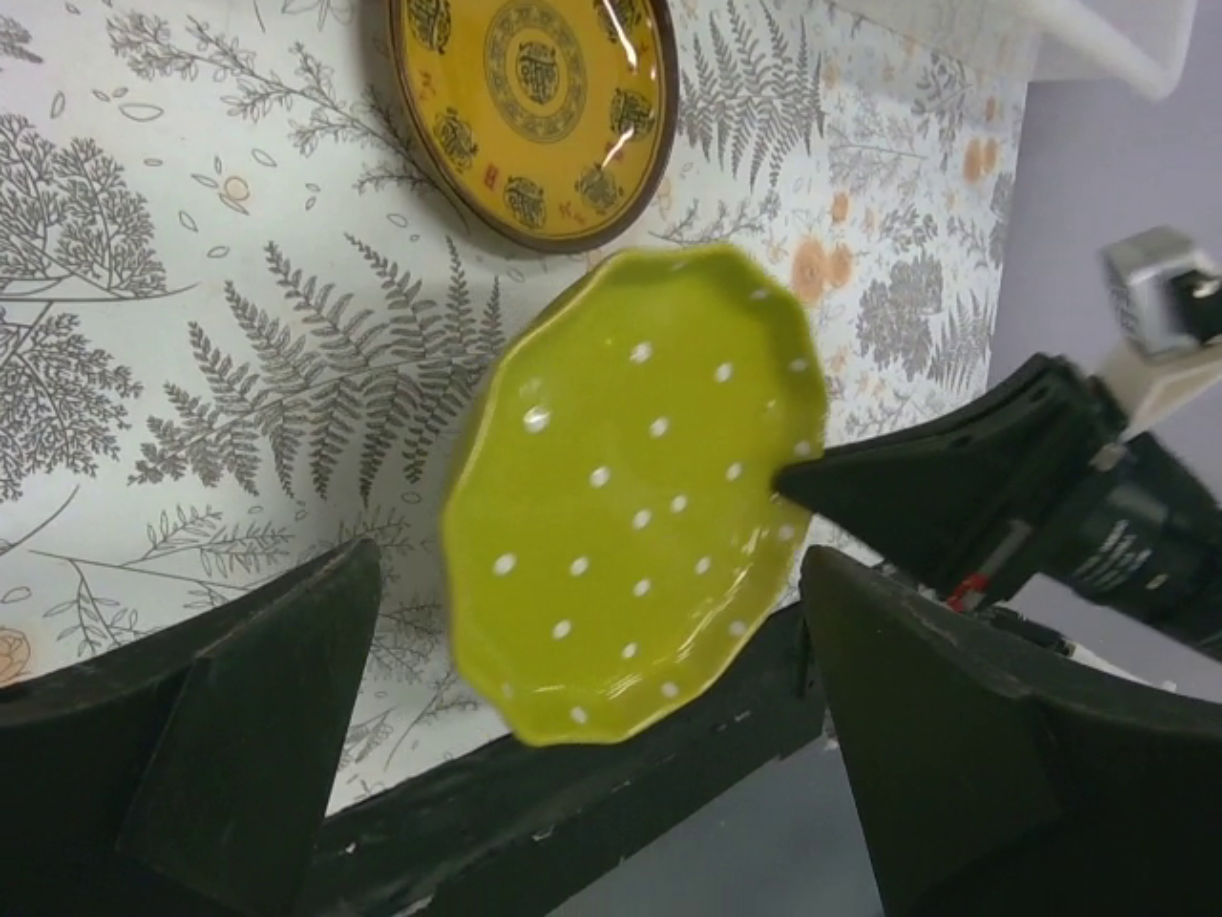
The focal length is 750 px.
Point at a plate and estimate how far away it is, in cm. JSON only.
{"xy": [621, 543], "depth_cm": 29.1}
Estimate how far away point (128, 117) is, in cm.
21.7
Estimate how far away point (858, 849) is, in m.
0.734
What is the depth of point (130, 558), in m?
0.238
